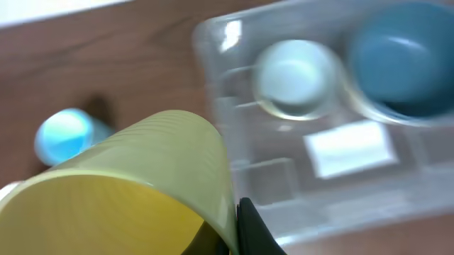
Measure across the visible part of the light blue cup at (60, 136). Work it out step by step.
Actual span ≈ 12.4 cm
Edge pixels: (35, 151), (94, 118)
Span in pixels = √((94 - 35)² + (151 - 118)²) = 68 px
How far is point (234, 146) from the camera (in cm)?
39.4
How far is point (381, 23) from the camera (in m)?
0.33
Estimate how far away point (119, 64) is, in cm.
43.9
